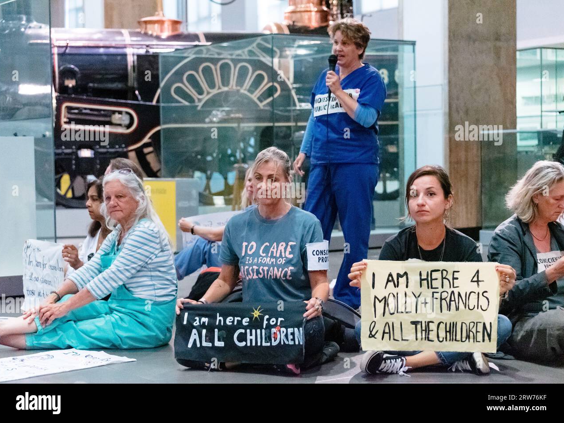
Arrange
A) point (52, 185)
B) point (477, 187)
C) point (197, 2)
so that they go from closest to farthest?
point (52, 185), point (477, 187), point (197, 2)

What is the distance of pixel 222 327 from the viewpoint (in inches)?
150

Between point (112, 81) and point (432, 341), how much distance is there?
311 inches

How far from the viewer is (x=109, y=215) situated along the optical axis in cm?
451

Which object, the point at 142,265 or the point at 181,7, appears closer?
the point at 142,265

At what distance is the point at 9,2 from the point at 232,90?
317cm

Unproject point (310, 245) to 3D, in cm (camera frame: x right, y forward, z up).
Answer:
(14, 394, -17)

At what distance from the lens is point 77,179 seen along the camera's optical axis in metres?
10.7

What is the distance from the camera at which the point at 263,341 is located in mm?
3756

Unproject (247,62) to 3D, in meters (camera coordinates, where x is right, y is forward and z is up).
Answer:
(-0.37, 8.51, 1.61)

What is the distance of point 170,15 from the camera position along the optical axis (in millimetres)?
16357

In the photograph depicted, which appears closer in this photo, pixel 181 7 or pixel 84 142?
pixel 84 142

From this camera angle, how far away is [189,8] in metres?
19.5

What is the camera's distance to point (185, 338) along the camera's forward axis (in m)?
3.88

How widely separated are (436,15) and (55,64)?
16.1ft

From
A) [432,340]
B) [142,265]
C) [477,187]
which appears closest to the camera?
[432,340]

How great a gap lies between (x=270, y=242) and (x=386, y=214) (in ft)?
18.8

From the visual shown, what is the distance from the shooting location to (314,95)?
17.2ft

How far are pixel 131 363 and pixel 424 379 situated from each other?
1.53 meters

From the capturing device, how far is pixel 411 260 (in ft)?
12.3

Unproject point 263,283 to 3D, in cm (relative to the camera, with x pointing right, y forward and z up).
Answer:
(-9, 401, -37)

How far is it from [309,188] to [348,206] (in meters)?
0.33
